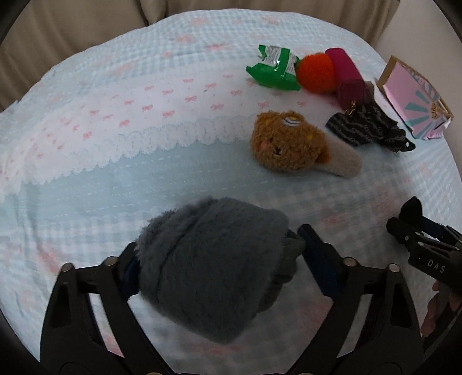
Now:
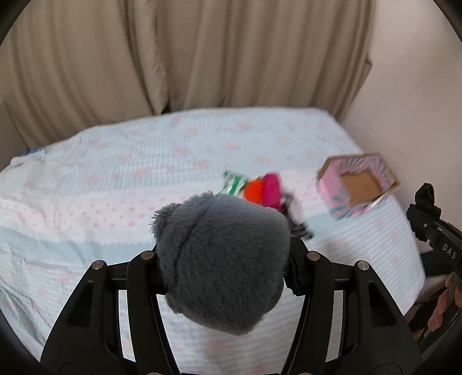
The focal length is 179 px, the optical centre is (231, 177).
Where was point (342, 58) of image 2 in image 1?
out of view
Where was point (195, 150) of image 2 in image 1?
[206, 37]
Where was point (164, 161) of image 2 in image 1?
[158, 51]
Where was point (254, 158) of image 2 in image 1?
[294, 48]
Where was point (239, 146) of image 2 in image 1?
[270, 36]
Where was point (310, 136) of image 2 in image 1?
[350, 48]
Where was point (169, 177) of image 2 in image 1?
[165, 62]
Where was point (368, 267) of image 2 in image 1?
on the gripper
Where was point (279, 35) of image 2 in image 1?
out of view
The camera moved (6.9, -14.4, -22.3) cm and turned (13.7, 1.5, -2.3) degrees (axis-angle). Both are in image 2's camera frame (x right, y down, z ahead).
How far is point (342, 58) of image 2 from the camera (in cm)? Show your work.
In image 1: out of view, so can't triangulate
Depth by eye ~ 67.4 cm
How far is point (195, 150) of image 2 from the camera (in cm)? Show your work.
In image 1: (206, 37)
Lens distortion: too large to triangulate
Depth by eye ~ 59.3 cm
